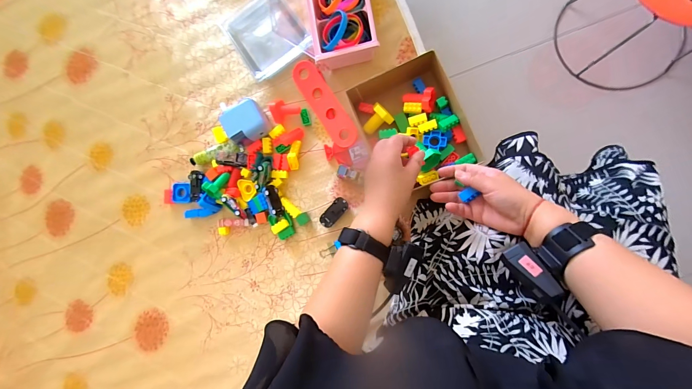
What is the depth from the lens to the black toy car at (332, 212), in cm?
58.6
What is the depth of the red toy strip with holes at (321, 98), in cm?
59.6
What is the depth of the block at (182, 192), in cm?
64.2
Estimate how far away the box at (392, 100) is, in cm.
53.5
